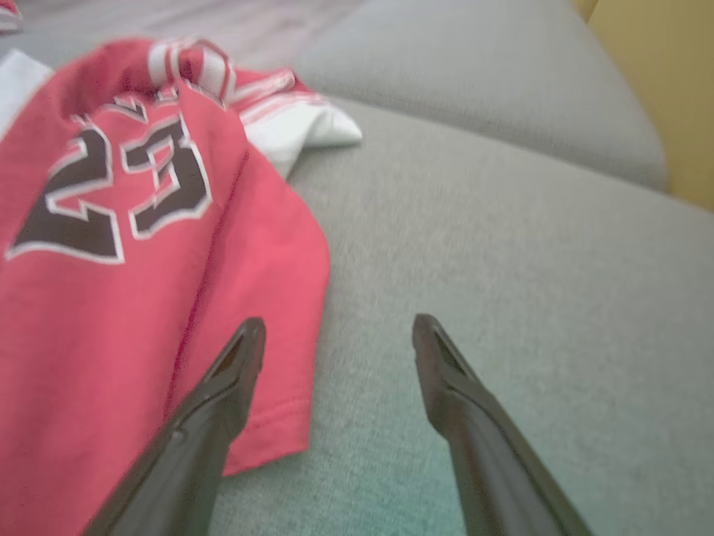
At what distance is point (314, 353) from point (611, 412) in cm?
13.4

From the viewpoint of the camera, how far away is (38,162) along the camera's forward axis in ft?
0.554

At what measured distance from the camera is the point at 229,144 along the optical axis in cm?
18.3

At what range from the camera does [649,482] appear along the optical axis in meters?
0.143

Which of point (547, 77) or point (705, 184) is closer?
point (705, 184)

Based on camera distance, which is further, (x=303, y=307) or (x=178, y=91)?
(x=178, y=91)

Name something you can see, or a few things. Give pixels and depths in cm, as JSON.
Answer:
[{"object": "garment", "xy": [103, 245], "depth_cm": 13.9}]

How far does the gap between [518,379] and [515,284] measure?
0.058 meters

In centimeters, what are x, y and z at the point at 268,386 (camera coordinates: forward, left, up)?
(13.0, 3.3, -4.4)

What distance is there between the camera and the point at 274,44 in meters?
1.536

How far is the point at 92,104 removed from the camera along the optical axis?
19.8 cm

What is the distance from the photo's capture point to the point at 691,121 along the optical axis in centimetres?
53.1

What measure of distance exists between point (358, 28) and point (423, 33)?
3.99 inches

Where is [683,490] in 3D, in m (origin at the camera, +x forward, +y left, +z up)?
(0.143, -0.133, -0.090)

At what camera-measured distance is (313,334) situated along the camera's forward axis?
14.5 cm

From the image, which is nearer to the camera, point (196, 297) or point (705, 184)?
point (196, 297)

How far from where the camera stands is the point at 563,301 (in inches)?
7.89

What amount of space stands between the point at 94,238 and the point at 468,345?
16.5 cm
